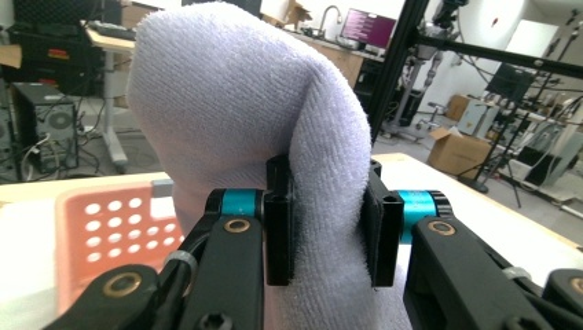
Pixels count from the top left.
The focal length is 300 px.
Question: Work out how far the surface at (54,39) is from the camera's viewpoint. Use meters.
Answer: 2.05 m

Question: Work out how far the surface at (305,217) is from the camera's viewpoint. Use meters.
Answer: 0.08 m

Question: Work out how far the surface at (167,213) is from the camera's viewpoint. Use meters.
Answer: 0.27 m

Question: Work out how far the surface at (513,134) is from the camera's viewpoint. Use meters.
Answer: 3.16 m

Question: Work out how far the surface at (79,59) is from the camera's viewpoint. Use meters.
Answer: 2.16 m

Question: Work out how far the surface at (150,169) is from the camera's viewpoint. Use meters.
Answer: 1.63 m

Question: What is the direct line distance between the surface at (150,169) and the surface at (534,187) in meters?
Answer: 3.48 m

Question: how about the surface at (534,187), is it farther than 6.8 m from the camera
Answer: no

